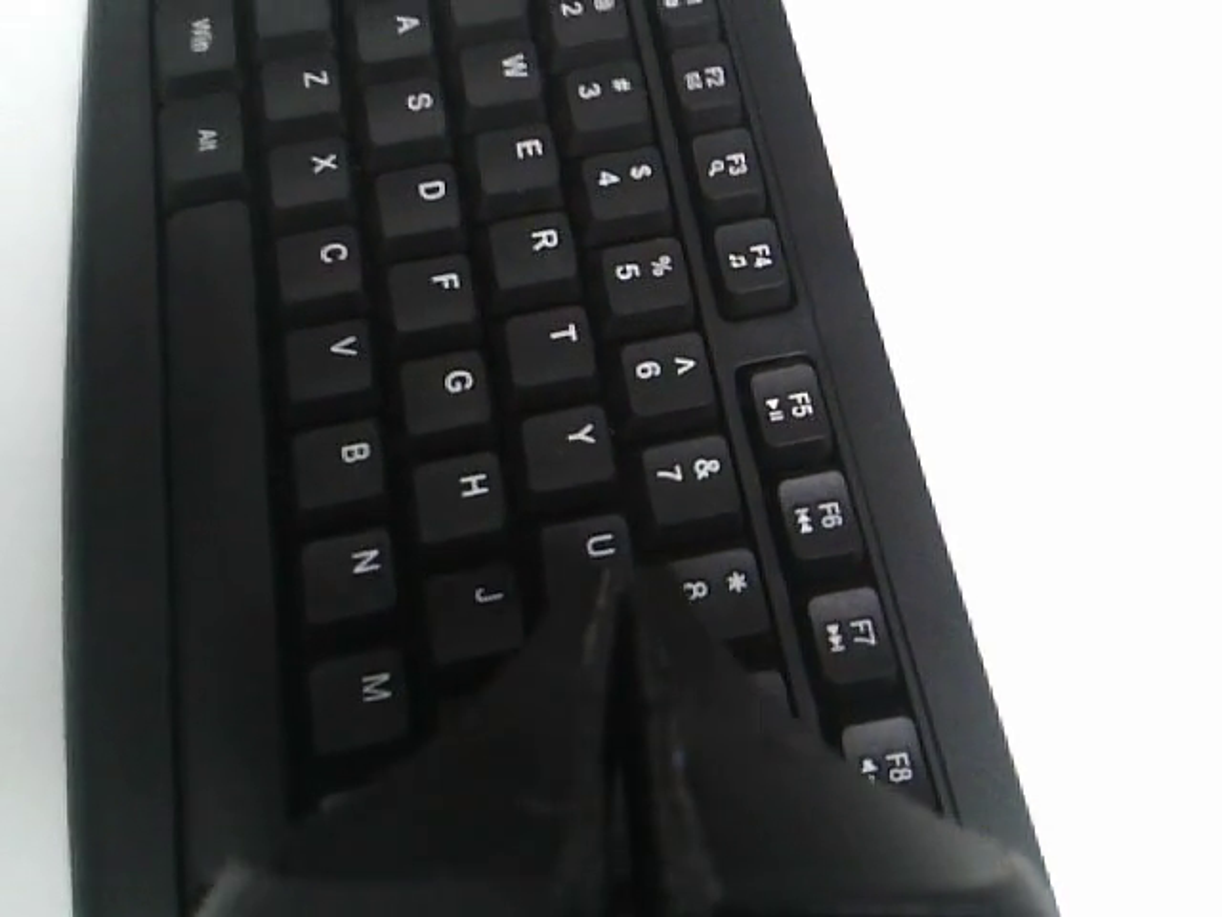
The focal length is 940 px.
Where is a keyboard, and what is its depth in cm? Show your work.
Pixel: (472, 314)
Endpoints: (69, 461), (898, 408)
Apparent size = sqrt((898 - 69)^2 + (461 - 408)^2) = 831 px
Actual size: about 14.3 cm
Distance = focal length * actual size / apparent size = 940 * 14.3 / 831 = 16.2 cm
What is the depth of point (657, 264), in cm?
16.7
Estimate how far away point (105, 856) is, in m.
0.143
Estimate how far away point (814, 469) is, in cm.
15.6
